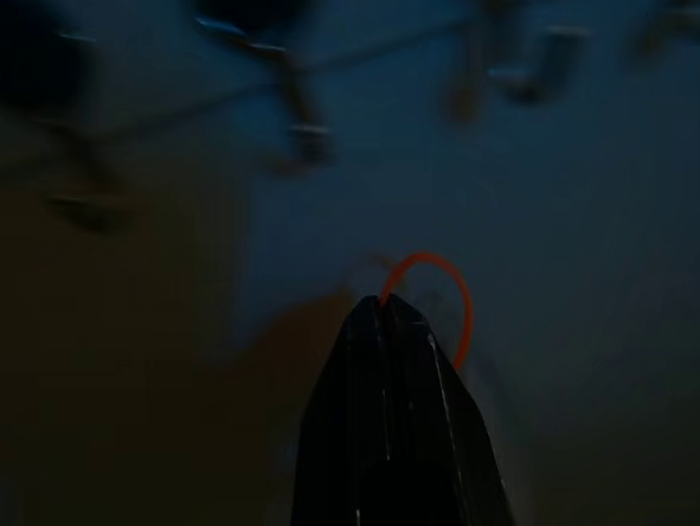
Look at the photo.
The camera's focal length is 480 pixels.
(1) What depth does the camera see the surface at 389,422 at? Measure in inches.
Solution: about 3.1 in
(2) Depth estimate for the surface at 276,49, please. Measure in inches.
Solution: about 3.8 in
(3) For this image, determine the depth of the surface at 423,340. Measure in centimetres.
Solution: about 8.0 cm
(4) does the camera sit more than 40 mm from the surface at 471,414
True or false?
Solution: true
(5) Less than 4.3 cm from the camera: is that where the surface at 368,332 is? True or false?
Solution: false
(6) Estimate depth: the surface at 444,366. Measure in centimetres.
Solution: about 7.9 cm
